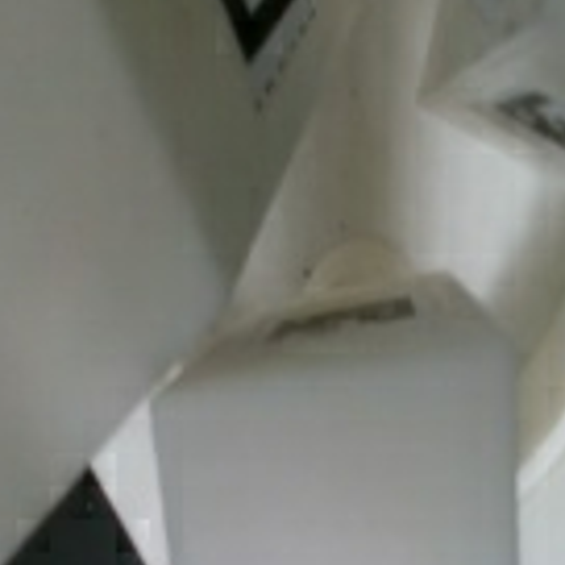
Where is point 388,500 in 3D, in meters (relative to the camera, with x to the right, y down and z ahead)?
(0.010, 0.012, 0.062)

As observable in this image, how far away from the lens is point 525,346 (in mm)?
141

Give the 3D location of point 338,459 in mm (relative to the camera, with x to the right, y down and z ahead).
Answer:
(5, 9, 62)

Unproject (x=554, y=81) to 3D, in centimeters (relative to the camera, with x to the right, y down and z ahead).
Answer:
(2.8, -1.1, 6.7)

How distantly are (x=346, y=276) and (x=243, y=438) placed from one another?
0.259 ft

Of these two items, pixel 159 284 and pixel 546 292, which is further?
pixel 546 292

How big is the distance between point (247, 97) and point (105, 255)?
2.1 cm

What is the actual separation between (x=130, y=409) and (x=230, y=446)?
11 millimetres

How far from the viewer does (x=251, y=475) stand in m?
0.063

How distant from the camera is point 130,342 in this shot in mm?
64

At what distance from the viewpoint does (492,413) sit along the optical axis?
60 mm

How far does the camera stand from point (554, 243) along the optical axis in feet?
0.450

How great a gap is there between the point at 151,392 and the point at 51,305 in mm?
11

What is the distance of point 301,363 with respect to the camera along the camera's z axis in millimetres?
62

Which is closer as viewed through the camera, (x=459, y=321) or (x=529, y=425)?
(x=459, y=321)

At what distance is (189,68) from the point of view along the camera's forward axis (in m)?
0.067

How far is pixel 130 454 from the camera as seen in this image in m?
0.136

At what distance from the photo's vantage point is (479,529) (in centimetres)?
6.2

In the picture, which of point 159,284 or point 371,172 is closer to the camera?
point 159,284

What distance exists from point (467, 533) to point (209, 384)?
0.085 feet
